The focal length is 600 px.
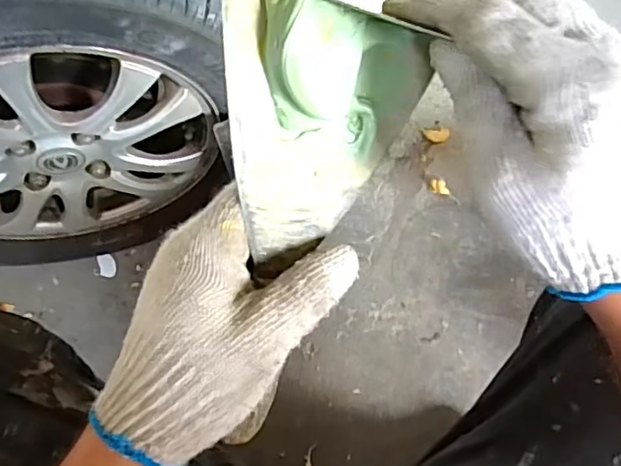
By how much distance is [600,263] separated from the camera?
230 mm

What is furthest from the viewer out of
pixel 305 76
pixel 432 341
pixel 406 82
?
pixel 432 341

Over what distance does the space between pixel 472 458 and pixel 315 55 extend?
36.6 cm

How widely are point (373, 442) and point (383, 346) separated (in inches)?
5.27

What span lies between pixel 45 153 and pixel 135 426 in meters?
0.540

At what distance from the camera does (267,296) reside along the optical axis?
0.255m

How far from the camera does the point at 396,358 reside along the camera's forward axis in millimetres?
875

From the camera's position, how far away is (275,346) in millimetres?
250

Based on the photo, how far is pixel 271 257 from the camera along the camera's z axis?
27.6 cm

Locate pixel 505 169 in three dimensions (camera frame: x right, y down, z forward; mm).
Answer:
(74, -24, 225)

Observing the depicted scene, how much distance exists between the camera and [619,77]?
20.3 cm

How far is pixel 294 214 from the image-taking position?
0.895 ft

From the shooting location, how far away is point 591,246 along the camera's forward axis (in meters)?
0.227

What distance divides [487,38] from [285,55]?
75 millimetres

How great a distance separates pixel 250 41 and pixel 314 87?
0.031 meters

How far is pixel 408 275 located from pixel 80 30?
23.12 inches

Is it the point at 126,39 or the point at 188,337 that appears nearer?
the point at 188,337

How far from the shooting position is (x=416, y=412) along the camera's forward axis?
2.770 ft

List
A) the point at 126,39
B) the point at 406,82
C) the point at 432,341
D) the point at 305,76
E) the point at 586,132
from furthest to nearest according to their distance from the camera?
the point at 432,341
the point at 126,39
the point at 406,82
the point at 305,76
the point at 586,132

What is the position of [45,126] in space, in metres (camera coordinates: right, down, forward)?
(-0.284, -0.115, 0.642)

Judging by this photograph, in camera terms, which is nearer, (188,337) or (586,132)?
(586,132)

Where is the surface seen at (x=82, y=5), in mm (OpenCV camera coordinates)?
(-195, -194, 507)
